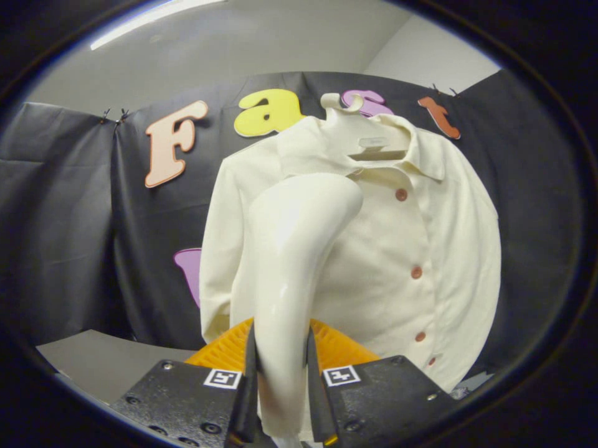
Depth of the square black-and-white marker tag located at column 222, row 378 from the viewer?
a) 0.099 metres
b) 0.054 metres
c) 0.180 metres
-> b
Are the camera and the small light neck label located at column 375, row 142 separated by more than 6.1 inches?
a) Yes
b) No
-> a
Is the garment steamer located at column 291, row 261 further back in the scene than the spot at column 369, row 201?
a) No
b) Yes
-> a
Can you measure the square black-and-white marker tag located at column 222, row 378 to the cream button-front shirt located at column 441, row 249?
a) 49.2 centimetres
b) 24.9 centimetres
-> b
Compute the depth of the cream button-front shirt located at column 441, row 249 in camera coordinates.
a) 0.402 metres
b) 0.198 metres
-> b
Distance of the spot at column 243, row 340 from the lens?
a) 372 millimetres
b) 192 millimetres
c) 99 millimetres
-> c
